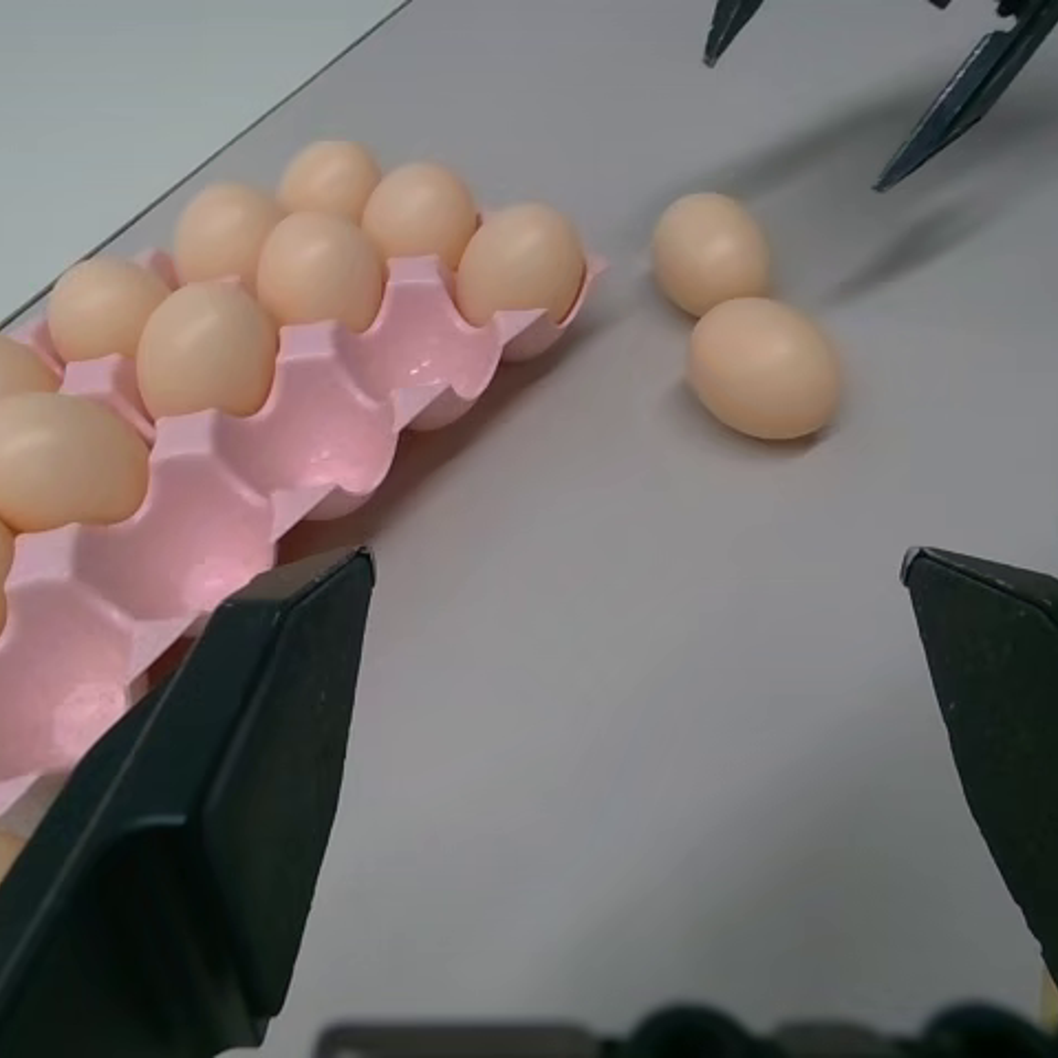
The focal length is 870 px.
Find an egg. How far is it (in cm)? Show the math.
Position in the image: (761, 369)
Edge pixels: (688, 360), (839, 377)
Span in pixels = sqrt((839 - 688)**2 + (377 - 360)**2) = 152 px
Real span ~ 4.2 cm
Depth = focal length * real span / span in pixels = 870 * 4.2 / 152 = 24.0 cm
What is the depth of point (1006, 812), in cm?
8.3
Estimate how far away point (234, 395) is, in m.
0.237
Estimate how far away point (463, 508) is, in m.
0.249
